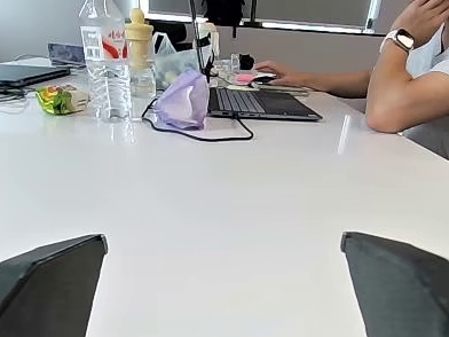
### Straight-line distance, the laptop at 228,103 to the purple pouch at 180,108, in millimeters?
221

